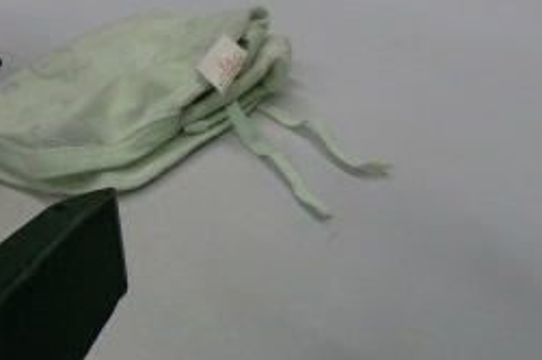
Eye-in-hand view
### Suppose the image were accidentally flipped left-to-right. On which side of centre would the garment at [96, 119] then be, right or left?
right

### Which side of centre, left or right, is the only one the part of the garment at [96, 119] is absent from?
right

